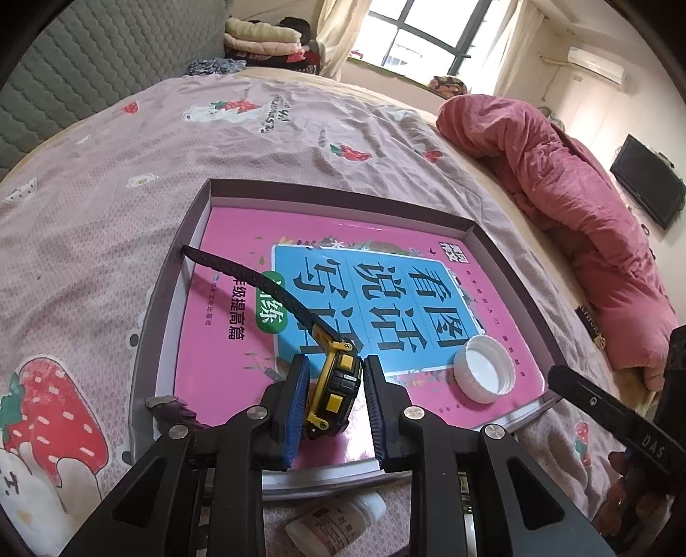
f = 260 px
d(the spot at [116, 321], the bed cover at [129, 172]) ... 203 mm
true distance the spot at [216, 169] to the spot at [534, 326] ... 381 mm
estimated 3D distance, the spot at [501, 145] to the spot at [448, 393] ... 839 mm
